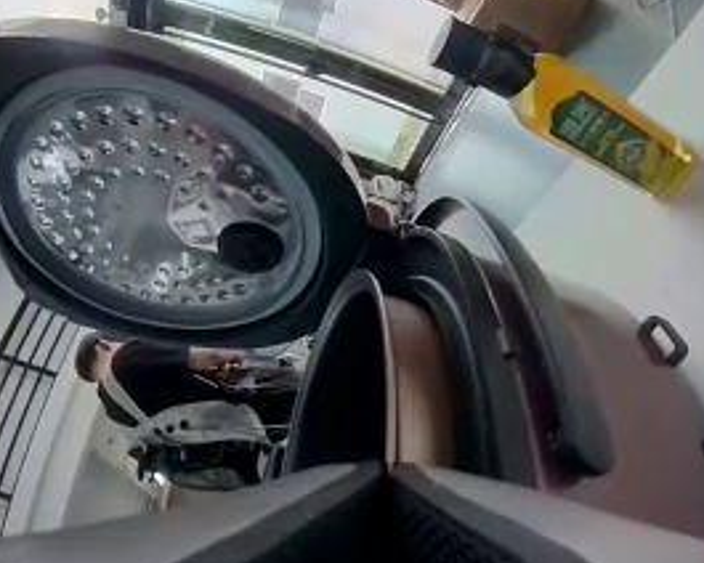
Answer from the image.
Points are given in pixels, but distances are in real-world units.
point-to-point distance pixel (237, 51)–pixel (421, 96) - 5 feet
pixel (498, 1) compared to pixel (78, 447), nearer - pixel (498, 1)
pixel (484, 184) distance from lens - 7 feet
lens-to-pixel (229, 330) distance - 1 foot
